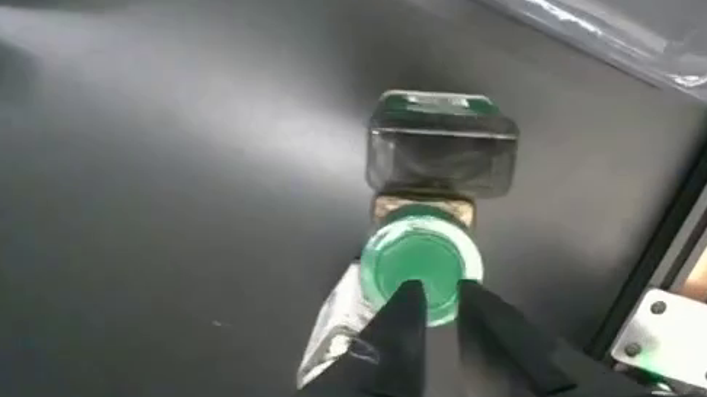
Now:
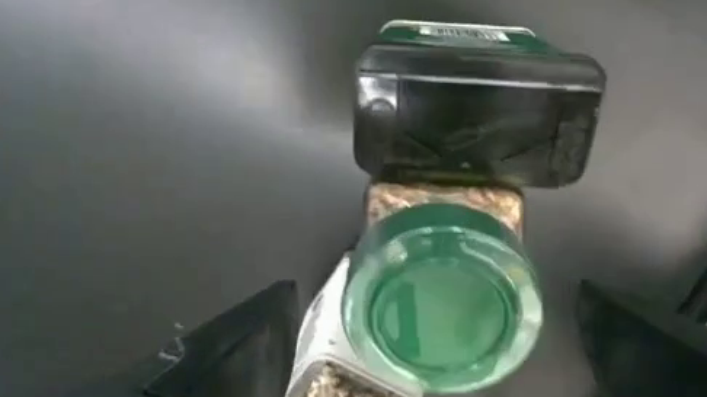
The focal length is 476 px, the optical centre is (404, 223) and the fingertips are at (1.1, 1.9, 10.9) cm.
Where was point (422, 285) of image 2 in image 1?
[411, 252]
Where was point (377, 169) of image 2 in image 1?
[381, 187]
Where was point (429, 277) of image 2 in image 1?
[415, 246]
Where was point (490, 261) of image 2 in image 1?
[451, 236]
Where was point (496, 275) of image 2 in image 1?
[456, 244]
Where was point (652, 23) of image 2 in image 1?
[568, 93]
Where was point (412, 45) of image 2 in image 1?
[403, 111]
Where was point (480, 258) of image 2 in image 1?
[445, 234]
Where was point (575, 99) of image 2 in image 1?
[501, 143]
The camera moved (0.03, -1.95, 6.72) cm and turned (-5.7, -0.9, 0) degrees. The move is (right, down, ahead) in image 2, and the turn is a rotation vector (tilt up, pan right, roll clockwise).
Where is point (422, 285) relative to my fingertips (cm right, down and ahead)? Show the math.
Same point in image 1: (411, 252)
Lens distortion: small
With the camera's turn undone = (411, 252) rotated by (5.7, 0.9, 0) degrees = (418, 205)
Parallax in y = 205 - 285 = -80 px
Pixels from centre = 205 - 223 = -18 px
Depth = (focal length × move down - pixels from centre × move ahead) / parallax = (476 × (-1.95) - (-18) × 6.72) / (-80) = (-928.2 - (-120.96)) / (-80) = -807.24 / (-80) = 10.1 cm
Right of the camera = (x - centre x) × depth / focal length = (422 - 404) × 10.1 / 476 = 0.4 cm
Down from the camera = (y - centre y) × depth / focal length = (285 - 223) × 10.1 / 476 = 1.3 cm
From the fingertips = (right, down, depth) - fingertips = (0.4, 1.3, 10.1) - (1.1, 1.9, 10.9) = (-0.7, -0.6, -0.8) cm
Between the fingers? yes
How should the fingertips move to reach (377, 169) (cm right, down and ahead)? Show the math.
Same point in image 1: (381, 187)
Lens distortion: small
With the camera's turn undone = (381, 187) rotated by (5.7, 0.9, 0) degrees = (388, 139)
Parallax in y = 139 - 169 = -30 px
Pixels from centre = 139 - 223 = -84 px
Depth = (focal length × move down - pixels from centre × move ahead) / parallax = (476 × (-1.95) - (-84) × 6.72) / (-30) = (-928.2 - (-564.48)) / (-30) = -363.72 / (-30) = 12.1 cm
Right of the camera = (x - centre x) × depth / focal length = (377 - 404) × 12.1 / 476 = -0.7 cm
Down from the camera = (y - centre y) × depth / focal length = (169 - 223) × 12.1 / 476 = -1.4 cm
From the fingertips = (right, down, depth) - fingertips = (-0.7, -1.4, 12.1) - (1.1, 1.9, 10.9) = (-1.8, -3.3, 1.2) cm
Between the fingers? no
